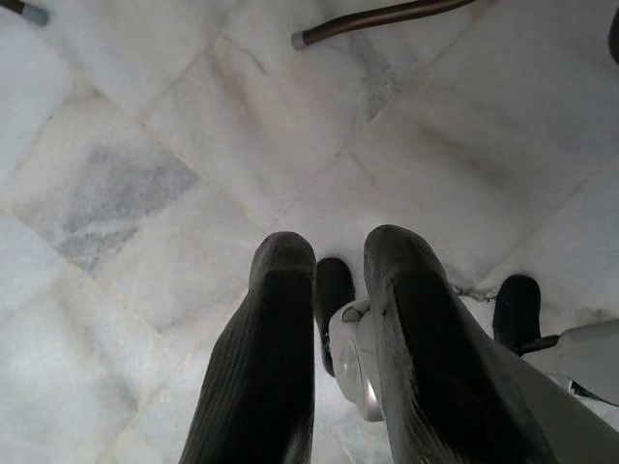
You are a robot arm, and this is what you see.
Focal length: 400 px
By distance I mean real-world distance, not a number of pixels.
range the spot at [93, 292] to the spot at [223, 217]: 0.255 m
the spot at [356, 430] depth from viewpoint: 0.660 m
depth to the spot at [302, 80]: 0.652 m
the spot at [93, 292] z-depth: 0.658 m
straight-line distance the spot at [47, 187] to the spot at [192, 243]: 0.260 m
